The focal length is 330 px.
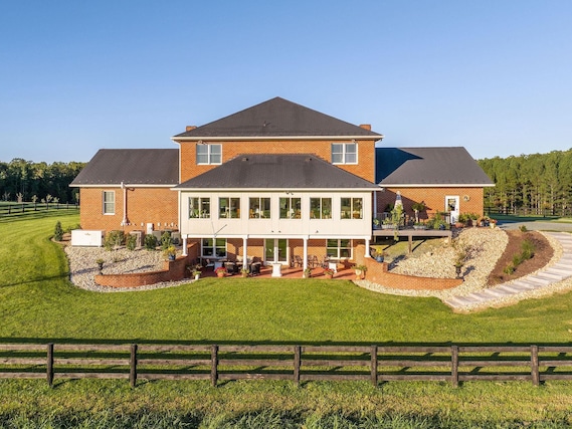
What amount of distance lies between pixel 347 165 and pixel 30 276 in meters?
19.8

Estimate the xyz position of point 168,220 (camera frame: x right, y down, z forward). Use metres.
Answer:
(-9.06, 0.45, 25.67)

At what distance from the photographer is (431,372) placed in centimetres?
902

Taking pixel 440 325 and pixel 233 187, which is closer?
pixel 440 325

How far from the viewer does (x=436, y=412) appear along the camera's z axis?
7418 millimetres

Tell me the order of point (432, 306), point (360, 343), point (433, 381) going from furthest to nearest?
point (432, 306) > point (360, 343) > point (433, 381)

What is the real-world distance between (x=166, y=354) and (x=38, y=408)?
320cm

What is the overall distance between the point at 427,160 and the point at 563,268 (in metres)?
13.5

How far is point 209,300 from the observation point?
15334 mm

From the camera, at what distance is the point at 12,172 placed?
7272 centimetres

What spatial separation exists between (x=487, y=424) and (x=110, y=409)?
27.9 ft

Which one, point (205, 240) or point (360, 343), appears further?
point (205, 240)

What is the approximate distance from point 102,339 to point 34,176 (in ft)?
271

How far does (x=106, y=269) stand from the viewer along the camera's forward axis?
1928 cm

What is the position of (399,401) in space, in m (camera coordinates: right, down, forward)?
(2.74, 4.50, 7.82)

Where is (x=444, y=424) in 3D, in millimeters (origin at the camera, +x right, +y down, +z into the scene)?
(3464, 4574, 7031)

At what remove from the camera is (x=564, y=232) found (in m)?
20.3

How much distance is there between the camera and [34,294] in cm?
1561

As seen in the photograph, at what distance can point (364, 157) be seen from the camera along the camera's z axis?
23.1 m

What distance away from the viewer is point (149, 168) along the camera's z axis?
88.6ft

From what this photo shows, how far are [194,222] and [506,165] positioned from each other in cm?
6921

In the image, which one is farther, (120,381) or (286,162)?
(286,162)

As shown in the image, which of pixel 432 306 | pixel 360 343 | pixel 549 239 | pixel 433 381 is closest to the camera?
pixel 433 381
